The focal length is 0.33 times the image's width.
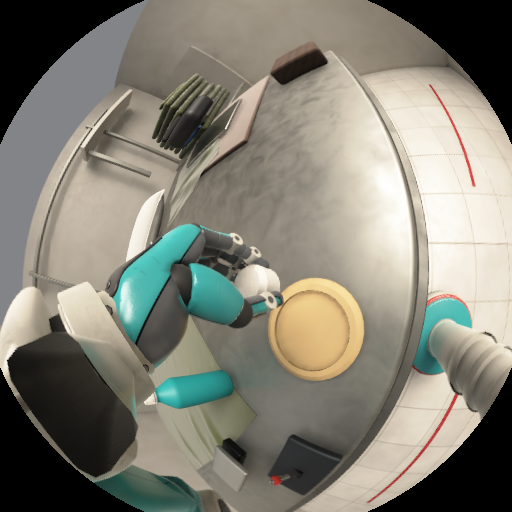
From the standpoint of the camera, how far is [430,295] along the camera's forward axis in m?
0.442

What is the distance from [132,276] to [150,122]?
2.701 metres

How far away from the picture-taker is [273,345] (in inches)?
8.61

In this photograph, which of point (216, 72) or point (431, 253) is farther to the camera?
point (216, 72)

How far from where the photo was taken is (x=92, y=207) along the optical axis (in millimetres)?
1147

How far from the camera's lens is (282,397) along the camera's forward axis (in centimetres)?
18.8

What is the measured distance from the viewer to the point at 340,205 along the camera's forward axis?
20.3cm

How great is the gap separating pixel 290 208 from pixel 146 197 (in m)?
1.999

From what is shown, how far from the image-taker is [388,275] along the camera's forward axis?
5.66 inches

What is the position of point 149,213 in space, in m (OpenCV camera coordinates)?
(-0.702, -0.280, 0.932)

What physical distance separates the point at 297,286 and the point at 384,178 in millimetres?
192

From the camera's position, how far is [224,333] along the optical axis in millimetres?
312

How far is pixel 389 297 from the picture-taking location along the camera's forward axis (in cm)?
13.8

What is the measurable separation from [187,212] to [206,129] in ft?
2.218

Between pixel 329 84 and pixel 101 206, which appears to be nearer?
pixel 329 84

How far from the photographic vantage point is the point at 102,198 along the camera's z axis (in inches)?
48.15

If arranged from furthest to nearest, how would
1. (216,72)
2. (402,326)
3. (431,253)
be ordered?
(216,72) > (431,253) > (402,326)

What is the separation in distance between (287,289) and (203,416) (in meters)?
0.436

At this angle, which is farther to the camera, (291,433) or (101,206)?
(101,206)

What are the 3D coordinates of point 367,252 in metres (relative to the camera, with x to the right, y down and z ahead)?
(0.130, -0.004, 0.167)

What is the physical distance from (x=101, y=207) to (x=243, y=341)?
2.033 m

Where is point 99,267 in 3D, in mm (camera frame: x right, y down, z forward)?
(-1673, 123, 1244)

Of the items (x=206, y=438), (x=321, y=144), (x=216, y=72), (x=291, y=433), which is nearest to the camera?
(x=291, y=433)
